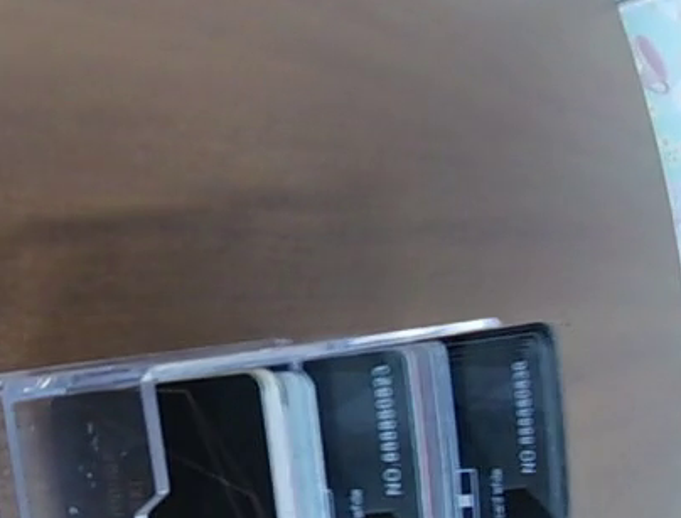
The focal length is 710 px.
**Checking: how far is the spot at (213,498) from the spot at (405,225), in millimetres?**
155

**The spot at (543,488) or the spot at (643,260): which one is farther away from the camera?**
spot at (643,260)

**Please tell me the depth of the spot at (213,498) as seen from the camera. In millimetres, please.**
128

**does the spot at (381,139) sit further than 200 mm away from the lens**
yes

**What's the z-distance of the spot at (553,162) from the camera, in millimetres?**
383

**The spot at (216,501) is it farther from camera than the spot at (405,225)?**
no

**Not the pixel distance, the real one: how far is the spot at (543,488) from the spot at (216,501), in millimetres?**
83

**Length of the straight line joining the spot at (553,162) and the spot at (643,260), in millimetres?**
153

